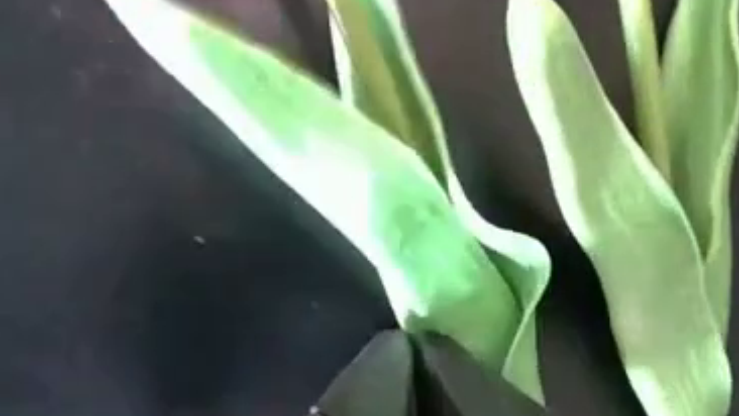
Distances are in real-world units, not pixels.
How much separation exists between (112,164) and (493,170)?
0.202 ft

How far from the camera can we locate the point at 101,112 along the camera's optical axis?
0.316 ft

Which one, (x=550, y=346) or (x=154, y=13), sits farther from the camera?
(x=550, y=346)

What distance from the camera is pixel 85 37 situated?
95mm

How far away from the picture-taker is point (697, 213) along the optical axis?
0.116 meters

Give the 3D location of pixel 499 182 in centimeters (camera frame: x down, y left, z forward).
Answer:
(-0.4, -2.2, 11.3)

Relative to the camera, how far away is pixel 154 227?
99 millimetres

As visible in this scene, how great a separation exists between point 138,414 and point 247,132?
47mm

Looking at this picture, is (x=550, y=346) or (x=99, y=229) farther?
(x=550, y=346)

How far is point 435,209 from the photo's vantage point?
10.4 cm

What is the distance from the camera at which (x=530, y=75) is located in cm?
10.8

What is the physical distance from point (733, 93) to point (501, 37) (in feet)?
0.142

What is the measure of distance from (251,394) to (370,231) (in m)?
0.033

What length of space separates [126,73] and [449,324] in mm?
63

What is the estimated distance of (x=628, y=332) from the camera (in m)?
0.112

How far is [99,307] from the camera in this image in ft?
0.319

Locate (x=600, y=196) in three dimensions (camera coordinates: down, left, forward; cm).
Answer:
(-0.2, -3.8, 10.9)

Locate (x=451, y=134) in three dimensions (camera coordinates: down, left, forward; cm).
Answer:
(-1.2, -1.4, 11.1)

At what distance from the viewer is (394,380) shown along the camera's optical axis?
8.2cm

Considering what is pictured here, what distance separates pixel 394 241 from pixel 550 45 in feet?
0.130
